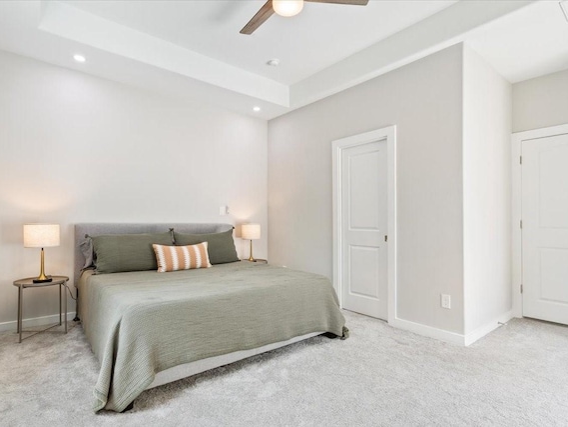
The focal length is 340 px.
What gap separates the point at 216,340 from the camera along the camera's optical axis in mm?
2245

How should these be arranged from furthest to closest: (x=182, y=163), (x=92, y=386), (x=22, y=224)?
(x=182, y=163) > (x=22, y=224) > (x=92, y=386)

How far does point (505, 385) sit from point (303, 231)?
110 inches

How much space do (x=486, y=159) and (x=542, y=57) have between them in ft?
3.46

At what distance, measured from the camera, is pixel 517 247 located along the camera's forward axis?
378 cm

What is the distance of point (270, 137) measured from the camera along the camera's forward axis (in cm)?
521

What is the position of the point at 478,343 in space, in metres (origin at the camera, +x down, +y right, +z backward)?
(1.12, 1.68, -2.97)

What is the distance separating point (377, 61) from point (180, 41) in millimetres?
2018

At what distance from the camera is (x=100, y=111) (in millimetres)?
3718

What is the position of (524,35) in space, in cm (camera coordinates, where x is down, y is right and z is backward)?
(-148, 199, -285)

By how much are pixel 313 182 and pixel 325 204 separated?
36 centimetres

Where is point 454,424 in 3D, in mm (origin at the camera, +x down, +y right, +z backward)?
(1102, 893, -1792)

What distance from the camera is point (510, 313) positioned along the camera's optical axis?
376 centimetres

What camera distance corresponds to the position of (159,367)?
198 cm

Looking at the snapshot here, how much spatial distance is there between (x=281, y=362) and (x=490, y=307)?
2213 millimetres

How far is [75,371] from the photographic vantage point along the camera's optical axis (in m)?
2.31

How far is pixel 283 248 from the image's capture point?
4923 mm

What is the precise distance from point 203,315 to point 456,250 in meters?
2.21

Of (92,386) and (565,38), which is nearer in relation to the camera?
(92,386)

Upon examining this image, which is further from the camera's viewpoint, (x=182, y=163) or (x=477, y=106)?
(x=182, y=163)

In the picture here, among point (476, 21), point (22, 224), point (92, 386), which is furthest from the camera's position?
point (22, 224)

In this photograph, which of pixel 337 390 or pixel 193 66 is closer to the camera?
pixel 337 390

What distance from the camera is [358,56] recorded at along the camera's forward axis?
3636 millimetres
